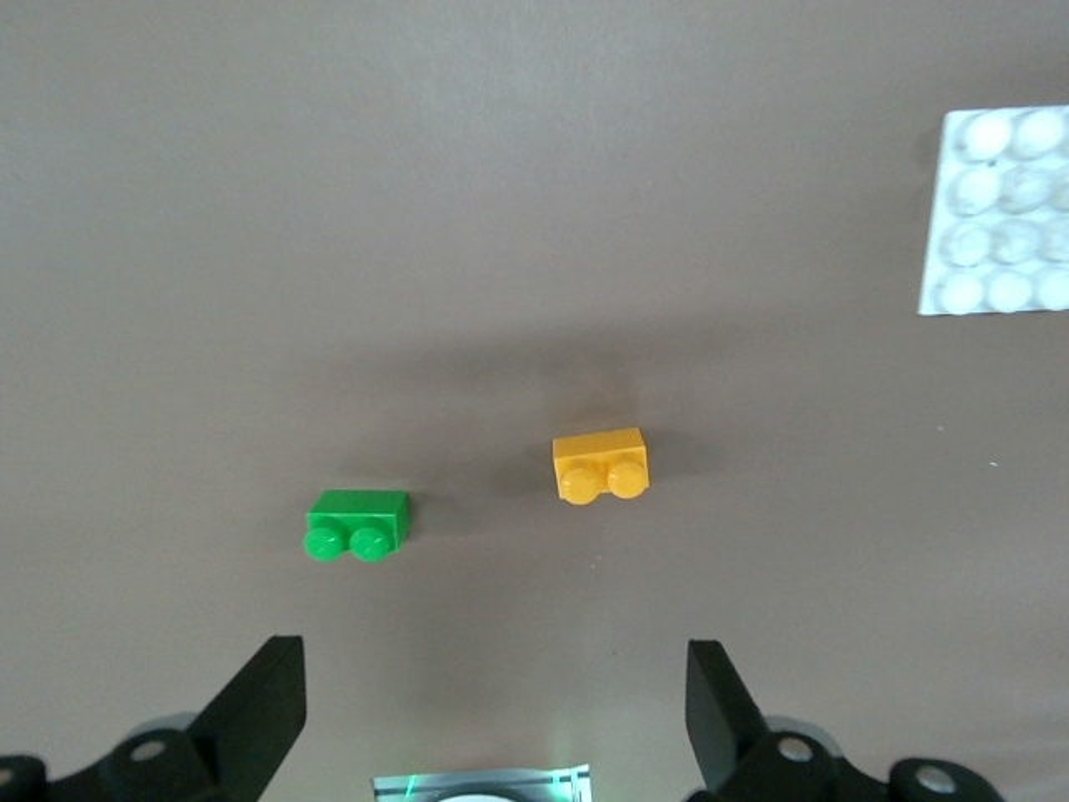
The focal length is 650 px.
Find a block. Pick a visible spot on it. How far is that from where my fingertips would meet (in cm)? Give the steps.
Where the fingertips would meet: pixel (499, 653), depth ≈ 16.4 cm
Block: pixel (595, 463), depth ≈ 43.6 cm
Ahead = object depth − fingertip depth = 43.6 − 16.4 = 27.2 cm
Right of the fingertips ≈ 4.8 cm
Down from the fingertips ≈ -2.5 cm
Total distance = √(ahead² + right² + down²) = √(27.2² + 4.8² + (-2.5)²) = 27.7 cm
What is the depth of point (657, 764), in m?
0.573
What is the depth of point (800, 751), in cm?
10.4
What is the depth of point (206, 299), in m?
0.437
